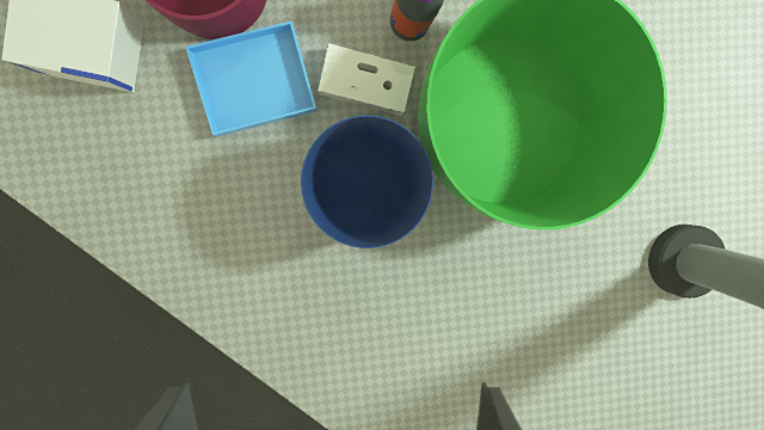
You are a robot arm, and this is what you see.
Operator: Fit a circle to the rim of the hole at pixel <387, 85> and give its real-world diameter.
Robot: 1.0 cm
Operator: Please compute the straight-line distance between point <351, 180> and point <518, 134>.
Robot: 20.3 cm
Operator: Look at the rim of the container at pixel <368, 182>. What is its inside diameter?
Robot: 11.7 cm
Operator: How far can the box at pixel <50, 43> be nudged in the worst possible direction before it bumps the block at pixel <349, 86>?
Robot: 19.4 cm
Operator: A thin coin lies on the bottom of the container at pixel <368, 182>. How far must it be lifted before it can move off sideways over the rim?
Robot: 10.6 cm
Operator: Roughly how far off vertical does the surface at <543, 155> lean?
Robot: 90°
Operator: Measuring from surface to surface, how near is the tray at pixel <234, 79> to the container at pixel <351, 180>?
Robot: 3.7 cm
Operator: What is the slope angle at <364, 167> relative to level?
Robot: 0°
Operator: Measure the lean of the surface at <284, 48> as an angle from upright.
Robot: 90°
